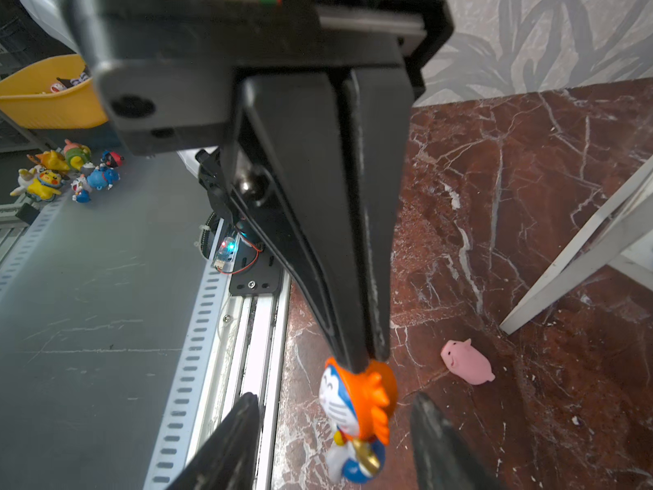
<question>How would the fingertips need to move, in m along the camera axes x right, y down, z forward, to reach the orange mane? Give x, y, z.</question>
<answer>(0.013, -0.002, -0.006)</answer>
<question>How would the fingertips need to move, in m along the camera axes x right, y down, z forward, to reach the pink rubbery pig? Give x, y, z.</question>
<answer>(0.137, 0.056, 0.180)</answer>
